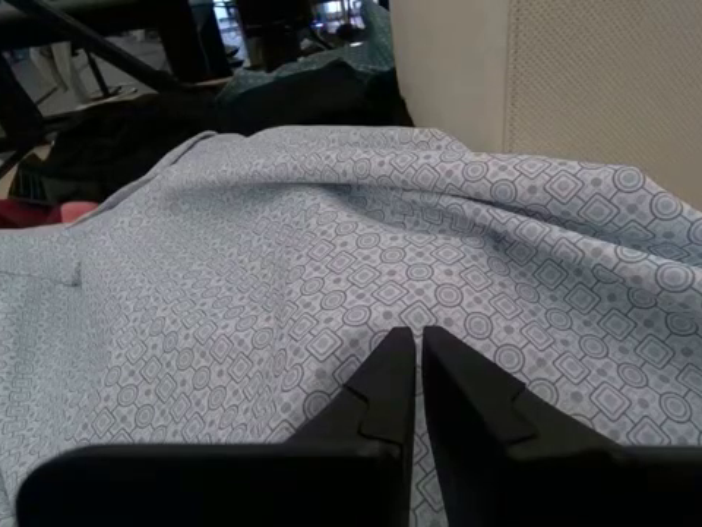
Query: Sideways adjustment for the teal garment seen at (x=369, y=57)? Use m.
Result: left: 0.012 m
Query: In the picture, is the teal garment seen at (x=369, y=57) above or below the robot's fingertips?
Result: above
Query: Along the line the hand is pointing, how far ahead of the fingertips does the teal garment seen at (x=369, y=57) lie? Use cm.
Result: 43.7 cm
